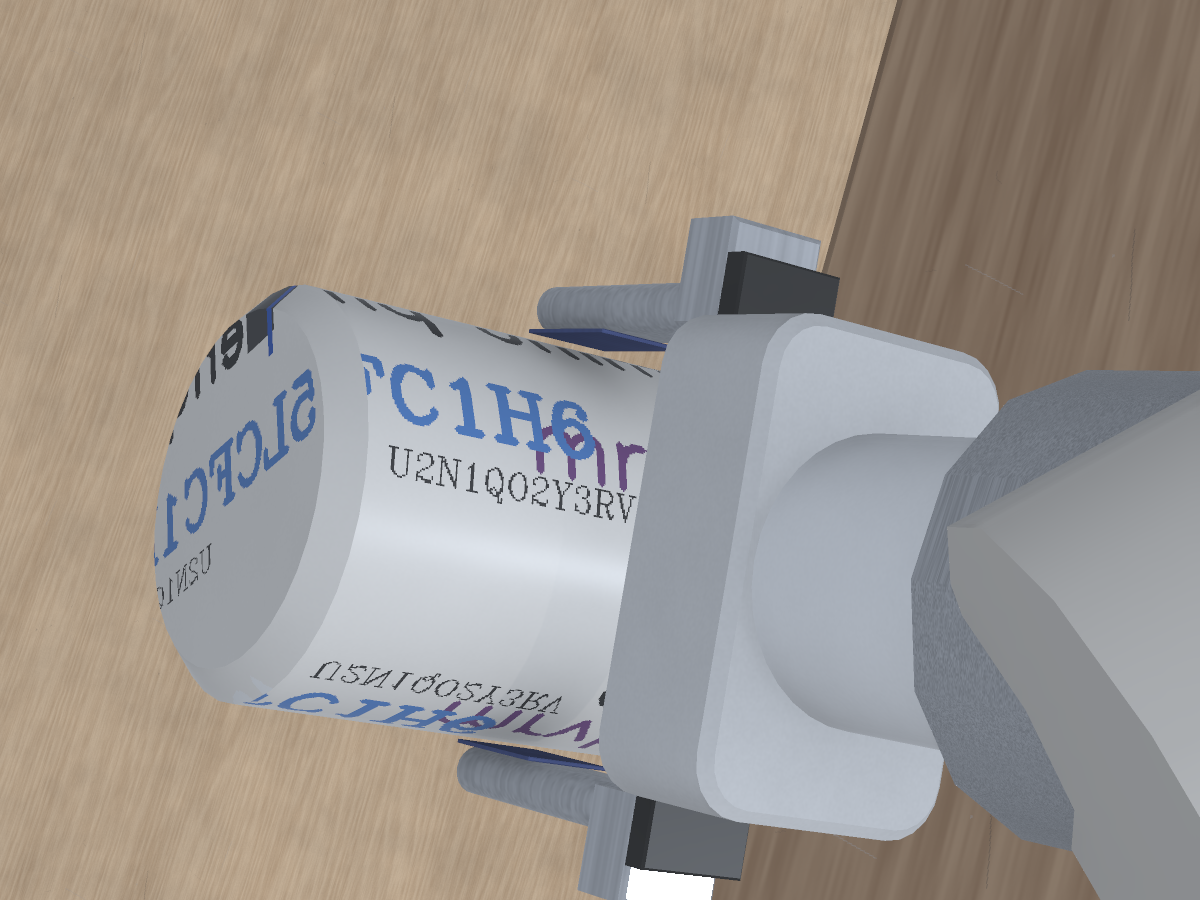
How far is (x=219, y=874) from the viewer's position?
1588mm

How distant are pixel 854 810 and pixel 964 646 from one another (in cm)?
8.4

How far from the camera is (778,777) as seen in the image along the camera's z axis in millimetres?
430

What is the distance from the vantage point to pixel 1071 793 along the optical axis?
0.352m

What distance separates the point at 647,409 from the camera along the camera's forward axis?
52.1cm

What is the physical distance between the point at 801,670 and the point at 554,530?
9.1 centimetres

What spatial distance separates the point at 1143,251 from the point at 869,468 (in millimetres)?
487

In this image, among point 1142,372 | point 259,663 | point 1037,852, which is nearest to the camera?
point 1142,372

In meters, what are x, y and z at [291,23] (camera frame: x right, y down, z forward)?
(-0.205, -0.283, 1.712)

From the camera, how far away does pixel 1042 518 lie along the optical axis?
0.314 meters

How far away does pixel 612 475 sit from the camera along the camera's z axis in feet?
1.658

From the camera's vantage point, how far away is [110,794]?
63.08 inches

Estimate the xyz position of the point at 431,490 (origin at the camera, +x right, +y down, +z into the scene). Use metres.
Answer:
(-0.031, 0.008, 0.480)

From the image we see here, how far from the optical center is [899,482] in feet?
1.321

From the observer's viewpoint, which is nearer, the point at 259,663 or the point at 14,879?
the point at 259,663

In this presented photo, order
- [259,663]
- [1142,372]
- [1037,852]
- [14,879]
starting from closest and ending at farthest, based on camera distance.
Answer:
[1142,372]
[259,663]
[1037,852]
[14,879]

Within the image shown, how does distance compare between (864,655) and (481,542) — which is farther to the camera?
(481,542)

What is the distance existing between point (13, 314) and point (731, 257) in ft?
4.183

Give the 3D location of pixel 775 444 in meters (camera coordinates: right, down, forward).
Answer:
(0.029, -0.001, 0.427)

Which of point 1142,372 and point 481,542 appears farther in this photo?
point 481,542

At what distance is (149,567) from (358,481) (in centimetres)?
118.8

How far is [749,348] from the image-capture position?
43.2 cm

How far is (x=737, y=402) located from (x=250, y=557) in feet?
0.368
